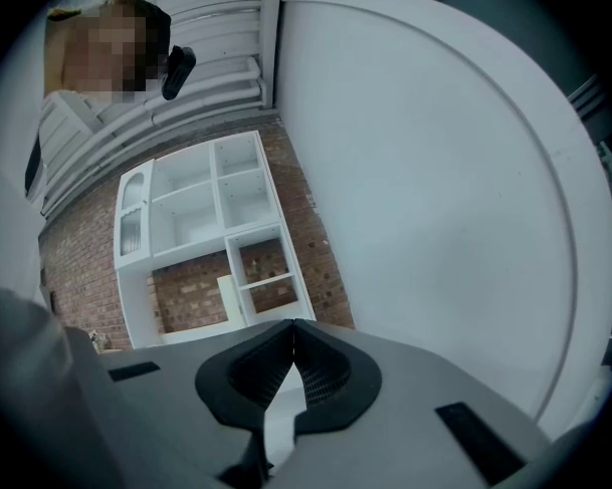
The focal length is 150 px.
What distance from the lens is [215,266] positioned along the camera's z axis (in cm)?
86.0

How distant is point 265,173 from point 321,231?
0.52 metres

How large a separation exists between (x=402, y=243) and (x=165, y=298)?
1317mm

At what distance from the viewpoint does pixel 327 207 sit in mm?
908

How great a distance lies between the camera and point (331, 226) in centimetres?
93.0

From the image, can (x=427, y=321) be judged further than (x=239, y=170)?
No

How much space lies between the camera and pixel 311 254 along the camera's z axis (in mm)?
989

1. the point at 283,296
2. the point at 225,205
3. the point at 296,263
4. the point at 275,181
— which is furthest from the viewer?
the point at 275,181

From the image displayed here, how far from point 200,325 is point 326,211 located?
1079 mm

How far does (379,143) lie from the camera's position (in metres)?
0.41

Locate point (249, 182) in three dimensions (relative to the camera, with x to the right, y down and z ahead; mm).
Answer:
(-321, -358, 801)

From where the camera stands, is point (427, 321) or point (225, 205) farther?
point (225, 205)

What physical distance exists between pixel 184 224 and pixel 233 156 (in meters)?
0.56

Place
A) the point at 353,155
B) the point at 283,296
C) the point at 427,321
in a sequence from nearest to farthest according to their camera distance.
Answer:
1. the point at 427,321
2. the point at 353,155
3. the point at 283,296

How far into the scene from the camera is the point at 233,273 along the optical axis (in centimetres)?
61.2

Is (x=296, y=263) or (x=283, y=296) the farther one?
(x=283, y=296)

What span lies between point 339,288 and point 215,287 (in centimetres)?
79.0

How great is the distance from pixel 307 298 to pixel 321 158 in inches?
29.48

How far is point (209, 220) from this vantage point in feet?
2.75

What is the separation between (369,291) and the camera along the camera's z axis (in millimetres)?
703

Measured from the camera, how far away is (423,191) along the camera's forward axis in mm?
330

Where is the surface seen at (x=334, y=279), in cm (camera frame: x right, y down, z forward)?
(18.6, 23.2, 98.0)

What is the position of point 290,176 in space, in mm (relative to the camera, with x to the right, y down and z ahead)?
(-112, -520, 1090)
